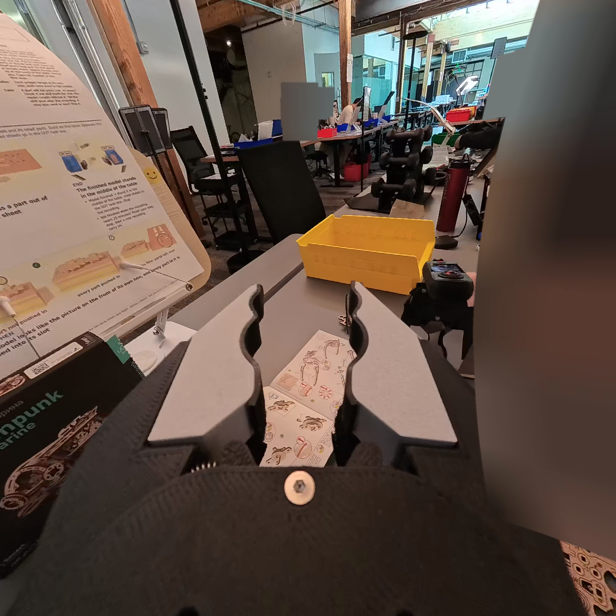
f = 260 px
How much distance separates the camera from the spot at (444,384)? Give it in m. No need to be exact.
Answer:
0.08
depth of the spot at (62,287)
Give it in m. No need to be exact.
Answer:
0.31
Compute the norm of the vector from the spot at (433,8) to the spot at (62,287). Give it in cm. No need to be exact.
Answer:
744
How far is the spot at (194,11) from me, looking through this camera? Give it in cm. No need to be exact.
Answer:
426
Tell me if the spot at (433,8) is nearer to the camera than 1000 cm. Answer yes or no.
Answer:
Yes
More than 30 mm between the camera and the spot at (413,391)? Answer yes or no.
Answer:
Yes
